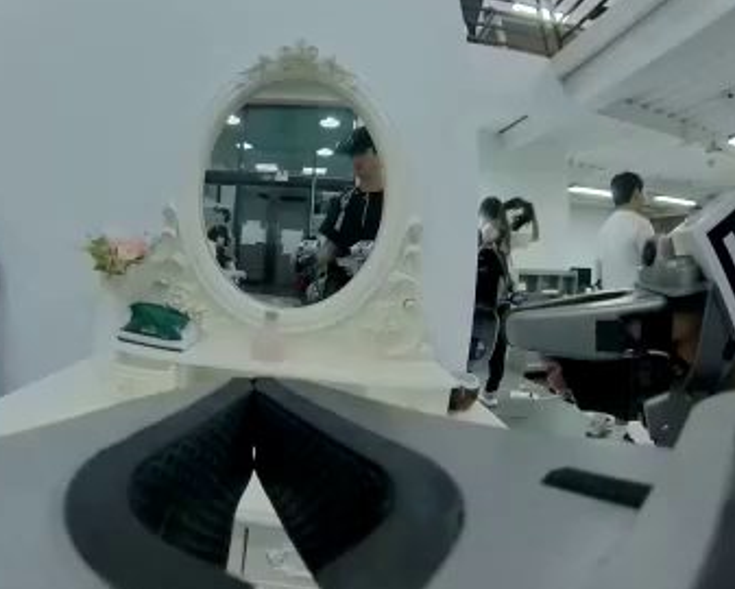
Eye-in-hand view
**The point at <459, 64> is it farther from camera than the point at <110, 112>? (yes/no)**
yes

**Find any table and give the pixel.**
<75, 400>

